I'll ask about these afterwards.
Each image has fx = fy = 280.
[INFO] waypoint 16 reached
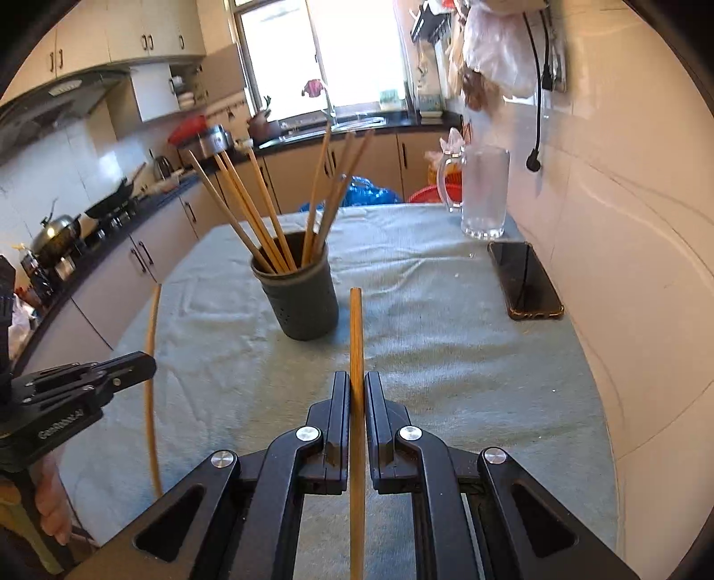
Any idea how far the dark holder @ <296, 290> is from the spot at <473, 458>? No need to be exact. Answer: About 221 mm
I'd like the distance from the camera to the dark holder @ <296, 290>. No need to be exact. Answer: About 258 mm
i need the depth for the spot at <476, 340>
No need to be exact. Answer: About 274 mm
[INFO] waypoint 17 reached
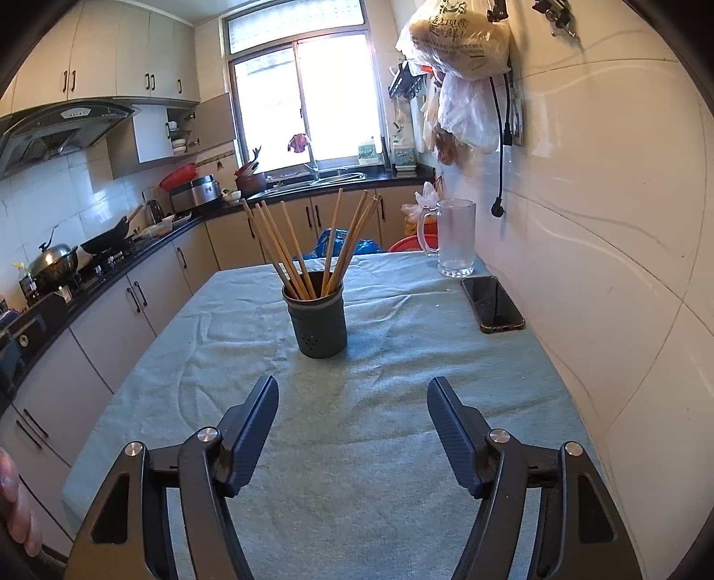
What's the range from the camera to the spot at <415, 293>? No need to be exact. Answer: About 495 mm
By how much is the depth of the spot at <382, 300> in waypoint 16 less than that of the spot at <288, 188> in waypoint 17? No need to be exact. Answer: 1380 mm
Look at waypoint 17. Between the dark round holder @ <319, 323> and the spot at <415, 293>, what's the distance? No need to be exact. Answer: About 220 mm
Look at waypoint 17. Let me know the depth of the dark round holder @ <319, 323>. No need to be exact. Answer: About 349 mm
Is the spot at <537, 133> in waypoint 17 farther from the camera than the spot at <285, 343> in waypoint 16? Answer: Yes
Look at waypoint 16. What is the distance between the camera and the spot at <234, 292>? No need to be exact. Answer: About 407 mm
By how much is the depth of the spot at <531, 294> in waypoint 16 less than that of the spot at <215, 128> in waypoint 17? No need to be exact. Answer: 1321 mm
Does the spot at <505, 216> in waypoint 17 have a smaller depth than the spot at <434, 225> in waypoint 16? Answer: No
